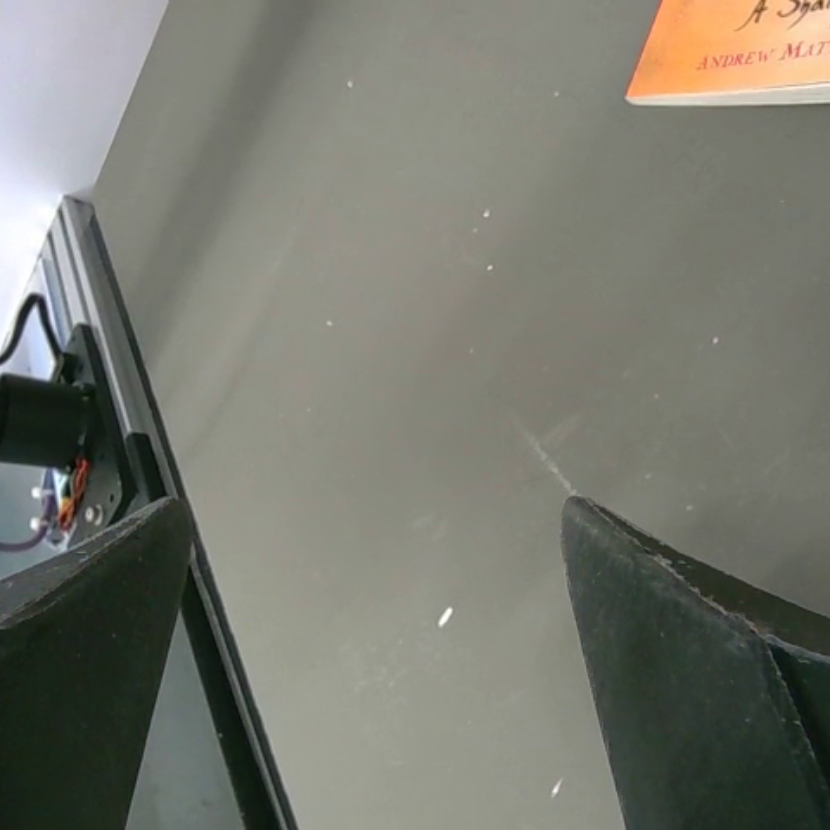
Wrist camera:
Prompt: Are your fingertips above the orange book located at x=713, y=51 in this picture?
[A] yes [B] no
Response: B

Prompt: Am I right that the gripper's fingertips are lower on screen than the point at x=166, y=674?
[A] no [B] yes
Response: A

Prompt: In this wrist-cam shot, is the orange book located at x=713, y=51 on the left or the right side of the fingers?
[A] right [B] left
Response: A

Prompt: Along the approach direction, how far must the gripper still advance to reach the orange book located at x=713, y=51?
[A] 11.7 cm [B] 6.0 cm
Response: A

